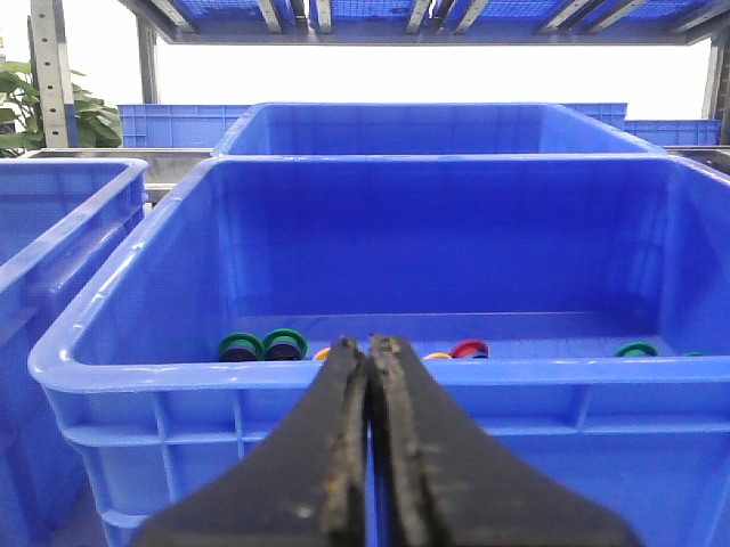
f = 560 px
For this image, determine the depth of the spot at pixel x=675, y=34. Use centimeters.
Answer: 210.6 centimeters
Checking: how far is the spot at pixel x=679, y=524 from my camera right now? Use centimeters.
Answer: 25.3 centimeters
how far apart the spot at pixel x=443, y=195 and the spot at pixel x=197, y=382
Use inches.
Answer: 13.5 inches
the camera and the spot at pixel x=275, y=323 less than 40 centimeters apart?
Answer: No
